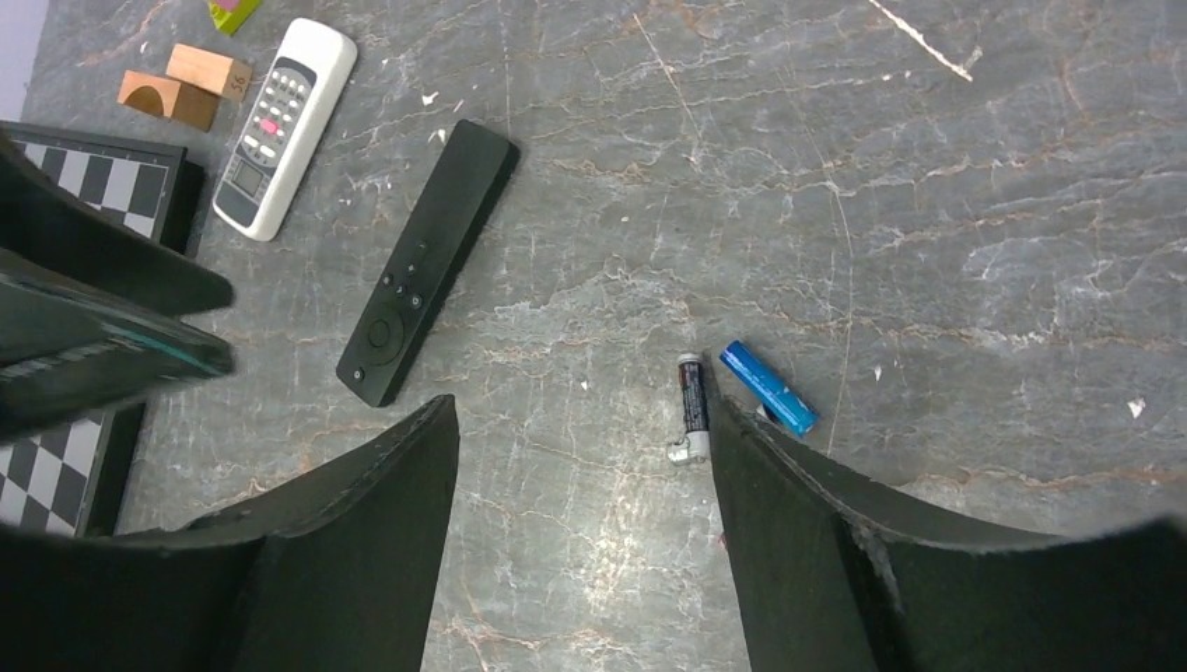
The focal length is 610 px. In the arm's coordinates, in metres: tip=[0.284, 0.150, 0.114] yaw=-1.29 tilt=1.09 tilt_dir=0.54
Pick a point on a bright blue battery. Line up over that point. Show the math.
Bright blue battery: at (760, 378)
Spot straight below the gripper: (691, 413)
Gap right in the image ~ 0.026 m
Gap up in the image ~ 0.013 m
Image right, in the arm's axes = (cos(yaw), sin(yaw)) = (cos(-1.29), sin(-1.29)) = (0.277, -0.961)
Image up, in the arm's axes = (-sin(yaw), cos(yaw)) = (0.961, 0.277)
Move = gap right * image right + gap up * image up = 0.026 * (0.277, -0.961) + 0.013 * (0.961, 0.277) = (0.020, -0.021) m
New position = tip + move = (0.284, 0.150) + (0.020, -0.021) = (0.304, 0.129) m
Distance to move = sqrt(0.020**2 + (-0.021)**2) = 0.029 m
Lined up before moving (within 0.02 m)? 0.029 >= 0.02, so no
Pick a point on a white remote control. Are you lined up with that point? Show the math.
White remote control: at (319, 52)
Spot straight below the gripper: (691, 413)
Gap right in the image ~ -0.217 m
Gap up in the image ~ 0.211 m
Image right, in the arm's axes = (cos(yaw), sin(yaw)) = (cos(-1.29), sin(-1.29)) = (0.277, -0.961)
Image up, in the arm's axes = (-sin(yaw), cos(yaw)) = (0.961, 0.277)
Move = gap right * image right + gap up * image up = -0.217 * (0.277, -0.961) + 0.211 * (0.961, 0.277) = (0.143, 0.267) m
New position = tip + move = (0.284, 0.150) + (0.143, 0.267) = (0.427, 0.417) m
Distance to move = sqrt(0.143**2 + 0.267**2) = 0.303 m
Lined up (within 0.02 m)? 0.303 >= 0.02, so no
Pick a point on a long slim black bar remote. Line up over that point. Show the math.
Long slim black bar remote: at (476, 164)
Spot straight below the gripper: (691, 413)
Gap right in the image ~ -0.105 m
Gap up in the image ~ 0.122 m
Image right, in the arm's axes = (cos(yaw), sin(yaw)) = (cos(-1.29), sin(-1.29)) = (0.277, -0.961)
Image up, in the arm's axes = (-sin(yaw), cos(yaw)) = (0.961, 0.277)
Move = gap right * image right + gap up * image up = -0.105 * (0.277, -0.961) + 0.122 * (0.961, 0.277) = (0.088, 0.135) m
New position = tip + move = (0.284, 0.150) + (0.088, 0.135) = (0.372, 0.285) m
Distance to move = sqrt(0.088**2 + 0.135**2) = 0.161 m
Lined up before moving (within 0.02 m)? 0.161 >= 0.02, so no
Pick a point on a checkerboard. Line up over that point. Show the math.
Checkerboard: at (133, 178)
Spot straight below the gripper: (691, 413)
Gap right in the image ~ -0.393 m
Gap up in the image ~ 0.165 m
Image right, in the arm's axes = (cos(yaw), sin(yaw)) = (cos(-1.29), sin(-1.29)) = (0.277, -0.961)
Image up, in the arm's axes = (-sin(yaw), cos(yaw)) = (0.961, 0.277)
Move = gap right * image right + gap up * image up = -0.393 * (0.277, -0.961) + 0.165 * (0.961, 0.277) = (0.050, 0.423) m
New position = tip + move = (0.284, 0.150) + (0.050, 0.423) = (0.334, 0.573) m
Distance to move = sqrt(0.050**2 + 0.423**2) = 0.426 m
Lined up before moving (within 0.02 m)? 0.426 >= 0.02, so no
